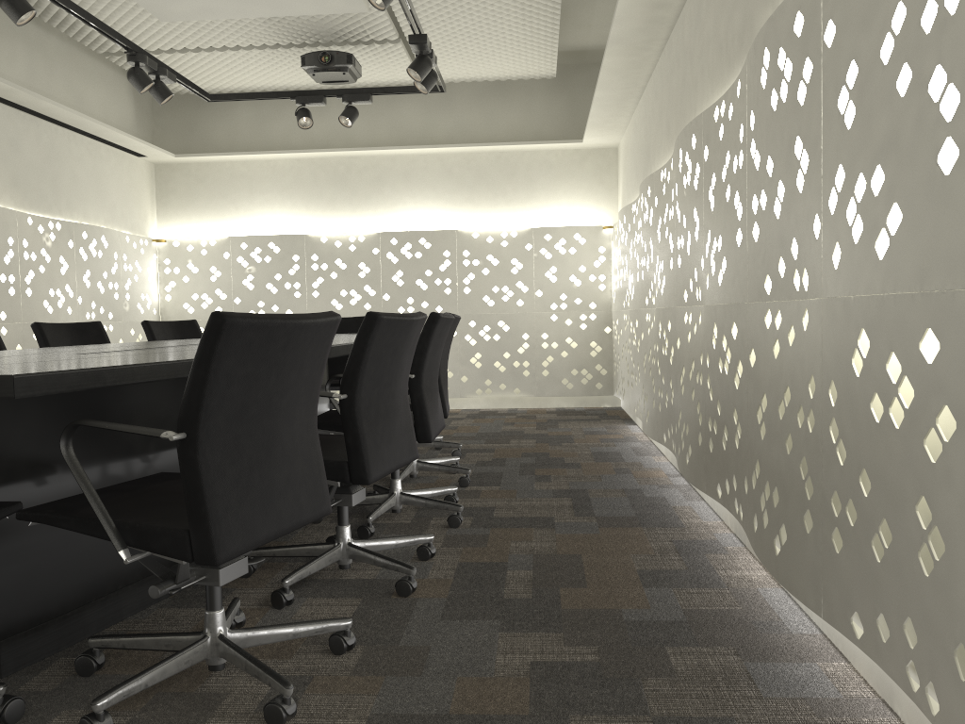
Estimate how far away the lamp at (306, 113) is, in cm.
498.1
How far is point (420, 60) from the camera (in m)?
3.957
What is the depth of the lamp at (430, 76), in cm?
424.2
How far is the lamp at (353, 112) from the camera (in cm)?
497.1
